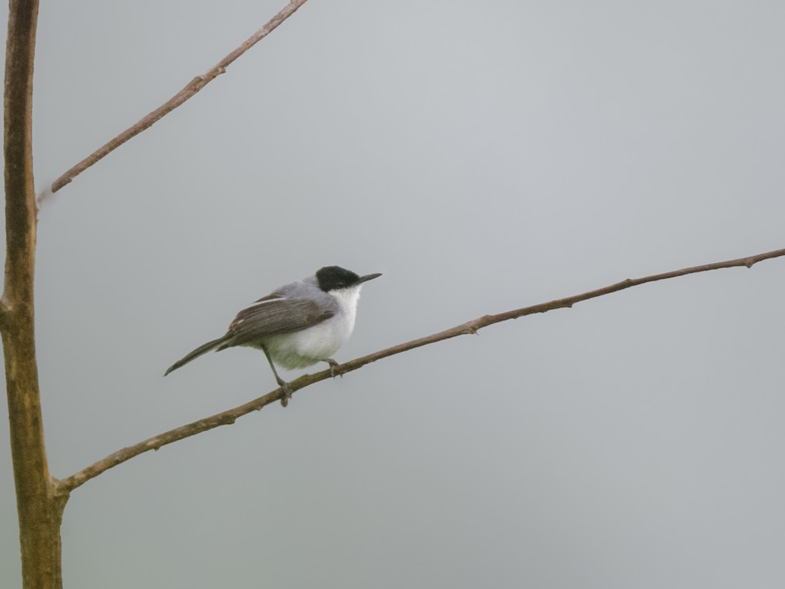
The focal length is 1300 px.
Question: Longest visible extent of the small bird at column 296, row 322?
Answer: Approximately 0.10 metres.

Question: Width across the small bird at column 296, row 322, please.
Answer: Approximately 0.04 metres.

